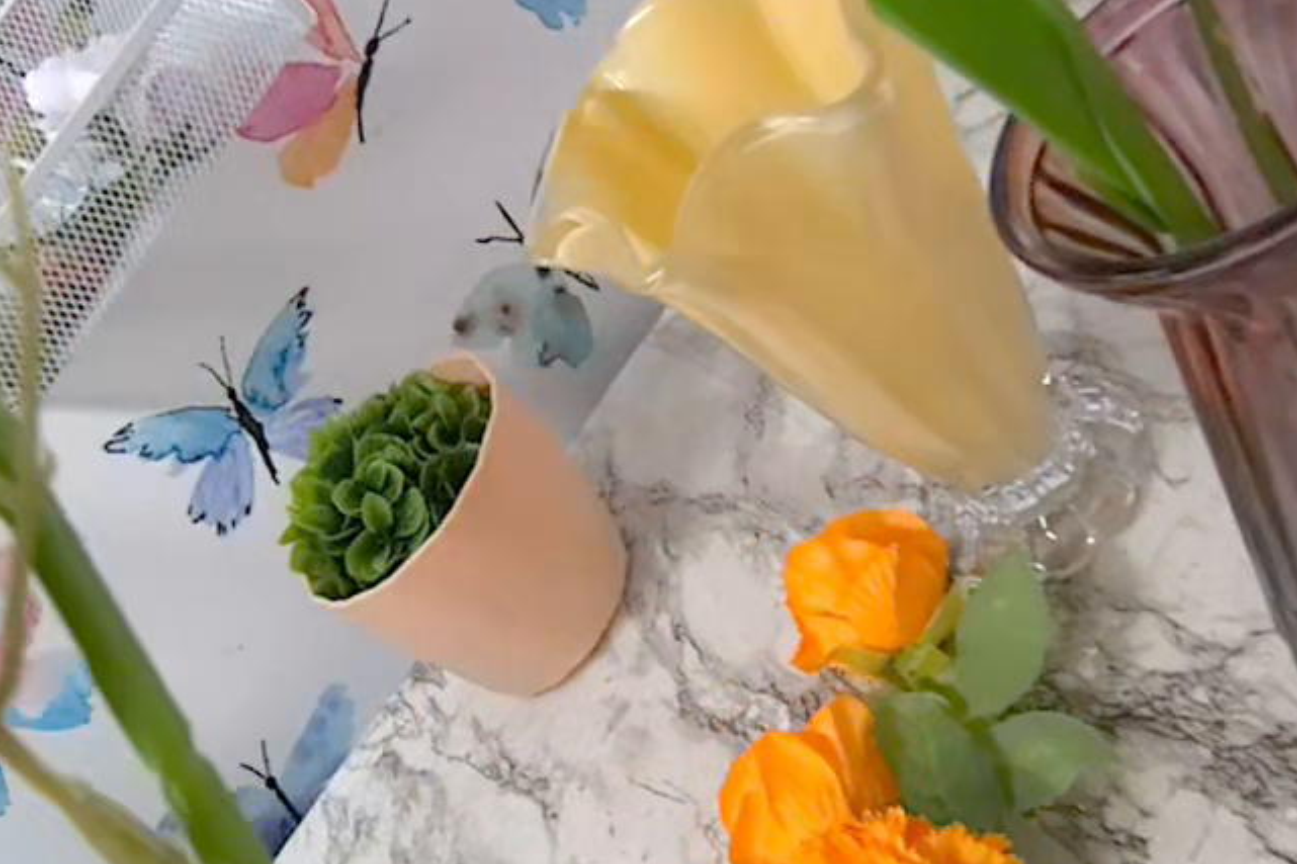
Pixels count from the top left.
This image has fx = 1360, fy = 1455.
If you extend the line from the marigold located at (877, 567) through the green succulent beyond the green succulent, does it keep heading left or right horizontally? left
Would a hand coming straight in from the left edge of the frame pass the green succulent's horizontal position before reaching the creamy yellow vase's? yes
